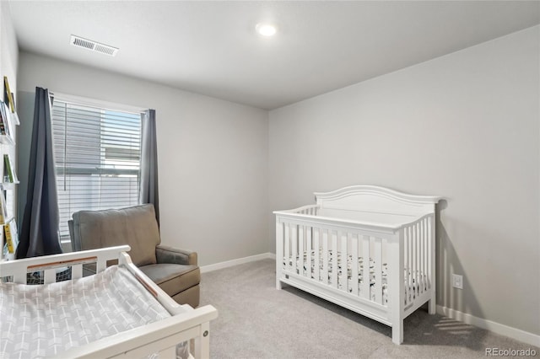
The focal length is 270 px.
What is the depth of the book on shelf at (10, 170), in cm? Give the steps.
Endpoints: (7, 154), (7, 182)
Real size ~ 18.4 cm
Apparent size = 182 - 154 = 28 px
Depth = focal length * real size / apparent size = 270 * 18.4 / 28 = 177.4 cm
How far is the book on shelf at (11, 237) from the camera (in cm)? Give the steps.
Endpoints: (9, 220), (13, 253)
Real size ~ 20.7 cm
Apparent size = sqrt((13 - 9)**2 + (253 - 220)**2) = 33 px
Depth = focal length * real size / apparent size = 270 * 20.7 / 33 = 169.4 cm
